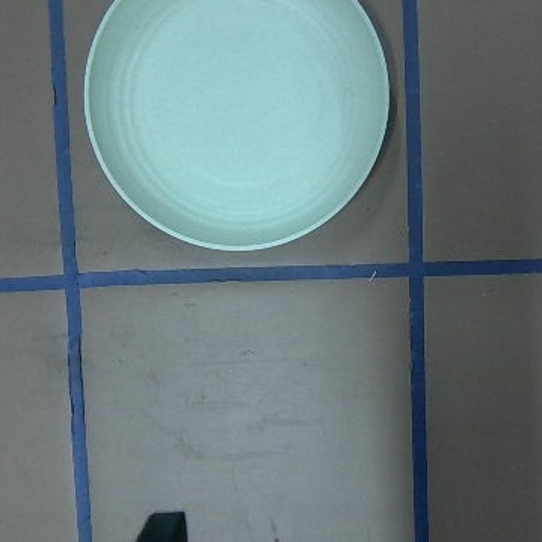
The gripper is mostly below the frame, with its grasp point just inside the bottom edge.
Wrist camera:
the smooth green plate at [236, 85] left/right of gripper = Left.
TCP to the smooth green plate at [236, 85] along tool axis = 33 centimetres.
